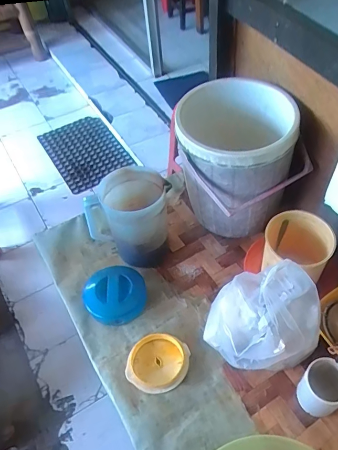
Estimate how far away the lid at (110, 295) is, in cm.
84.6
